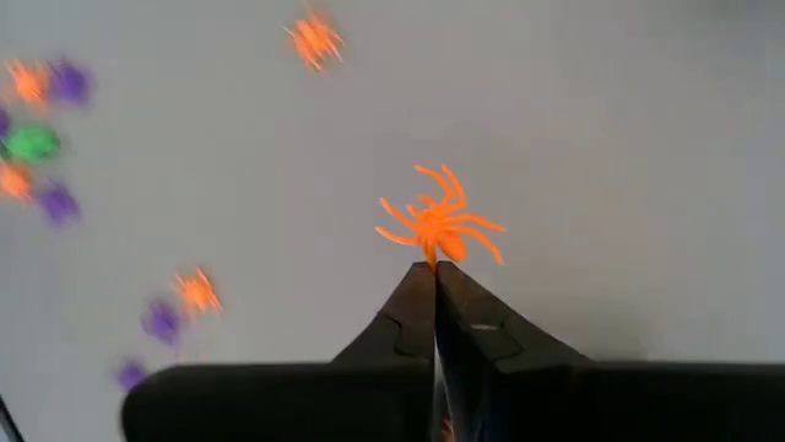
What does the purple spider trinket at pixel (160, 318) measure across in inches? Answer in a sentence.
I'd put it at 1.0 in.
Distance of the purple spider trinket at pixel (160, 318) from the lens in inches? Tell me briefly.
Close to 10.6 in.
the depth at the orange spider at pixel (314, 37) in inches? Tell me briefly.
Roughly 9.1 in.
